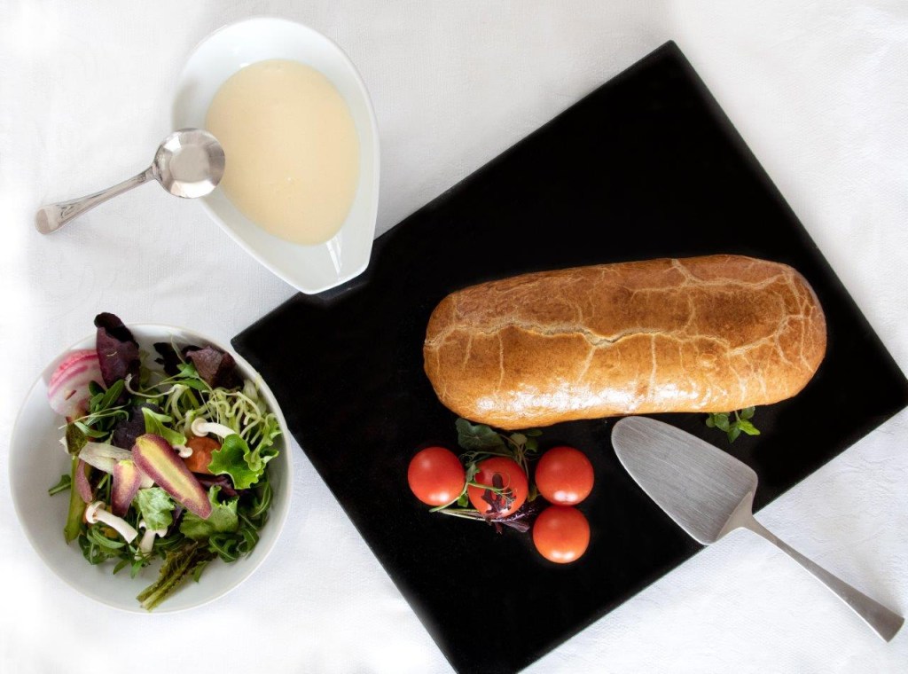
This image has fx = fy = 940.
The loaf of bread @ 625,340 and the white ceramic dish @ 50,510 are 37 centimetres apart.
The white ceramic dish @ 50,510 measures 17 centimetres across.
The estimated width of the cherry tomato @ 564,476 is 4 centimetres.
